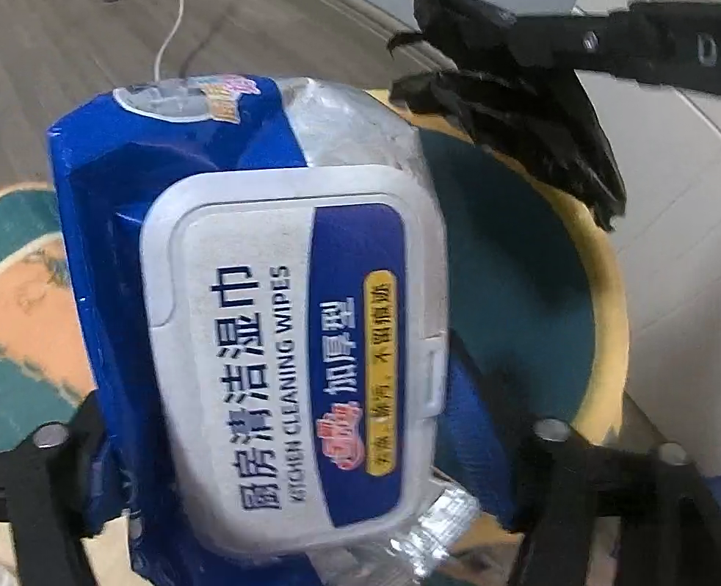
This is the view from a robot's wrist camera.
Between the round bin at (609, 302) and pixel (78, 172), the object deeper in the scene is the round bin at (609, 302).
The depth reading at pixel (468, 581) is 23.4cm.
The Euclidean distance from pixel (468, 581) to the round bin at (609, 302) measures 18.6cm.
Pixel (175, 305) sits 8.5cm from the camera.
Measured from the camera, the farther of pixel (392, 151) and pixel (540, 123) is pixel (540, 123).
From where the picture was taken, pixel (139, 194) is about 8.6cm away.
